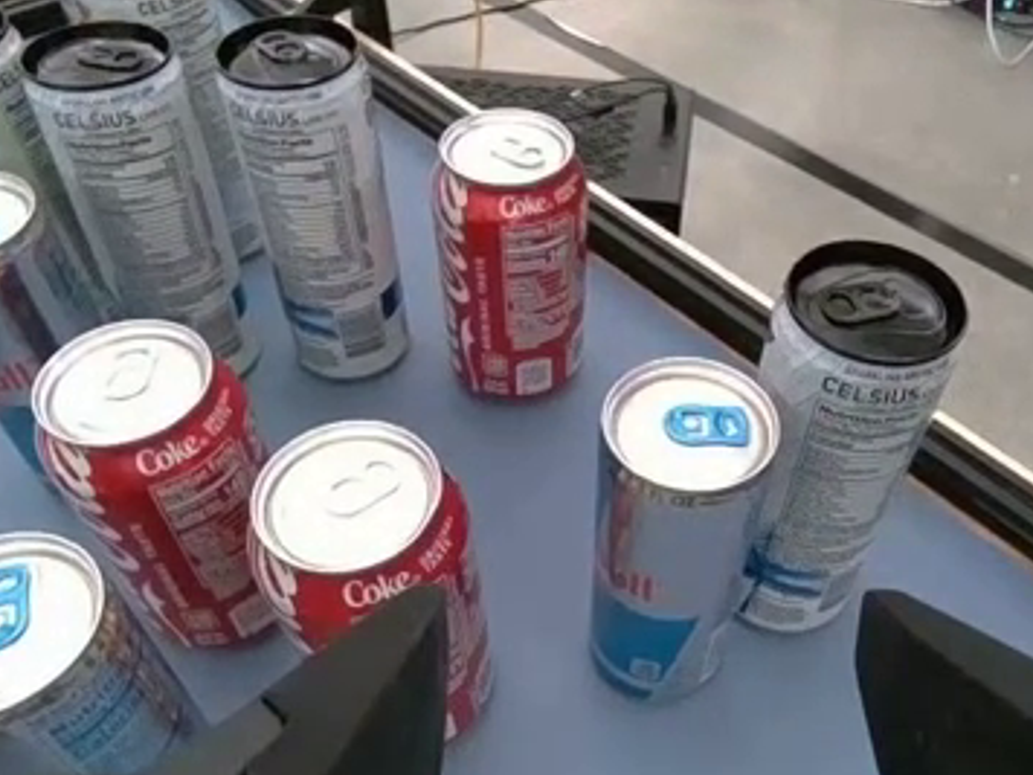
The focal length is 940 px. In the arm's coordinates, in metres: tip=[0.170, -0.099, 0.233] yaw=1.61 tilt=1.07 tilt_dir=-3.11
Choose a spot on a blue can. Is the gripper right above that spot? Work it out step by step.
Blue can: at (689, 416)
Spot straight below the gripper: below the image
Offset right in the image ≈ 0.017 m
Offset up in the image ≈ 0.134 m
Image right, in the arm's axes = (cos(yaw), sin(yaw)) = (cos(1.61), sin(1.61)) = (-0.039, 0.999)
Image up, in the arm's axes = (-sin(yaw), cos(yaw)) = (-0.999, -0.039)
Move = offset right · image right + offset up · image up = 0.017 · (-0.039, 0.999) + 0.134 · (-0.999, -0.039) = (-0.135, 0.012) m
New position = tip + move = (0.170, -0.099) + (-0.135, 0.012) = (0.035, -0.087) m
Length of the move = √((-0.135)² + 0.012²) = 0.136 m
Lined up (within 0.02 m)? 0.136 ≥ 0.02, so no
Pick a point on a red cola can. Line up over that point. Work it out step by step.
Red cola can: at (361, 506)
Spot straight below the gripper: below the image
Offset right in the image ≈ -0.076 m
Offset up in the image ≈ 0.108 m
Image right, in the arm's axes = (cos(yaw), sin(yaw)) = (cos(1.61), sin(1.61)) = (-0.039, 0.999)
Image up, in the arm's axes = (-sin(yaw), cos(yaw)) = (-0.999, -0.039)
Move = offset right · image right + offset up · image up = -0.076 · (-0.039, 0.999) + 0.108 · (-0.999, -0.039) = (-0.105, -0.080) m
New position = tip + move = (0.170, -0.099) + (-0.105, -0.080) = (0.065, -0.179) m
Length of the move = √((-0.105)² + (-0.080)²) = 0.132 m
Lined up before moving (within 0.02 m)? 0.132 ≥ 0.02, so no
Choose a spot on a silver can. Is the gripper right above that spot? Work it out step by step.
Silver can: at (297, 76)
Spot straight below the gripper: below the image
Offset right in the image ≈ -0.122 m
Offset up in the image ≈ 0.283 m
Image right, in the arm's axes = (cos(yaw), sin(yaw)) = (cos(1.61), sin(1.61)) = (-0.039, 0.999)
Image up, in the arm's axes = (-sin(yaw), cos(yaw)) = (-0.999, -0.039)
Move = offset right · image right + offset up · image up = -0.122 · (-0.039, 0.999) + 0.283 · (-0.999, -0.039) = (-0.278, -0.133) m
New position = tip + move = (0.170, -0.099) + (-0.278, -0.133) = (-0.108, -0.232) m
Length of the move = √((-0.278)² + (-0.133)²) = 0.308 m
Lined up (within 0.02 m)? 0.308 ≥ 0.02, so no
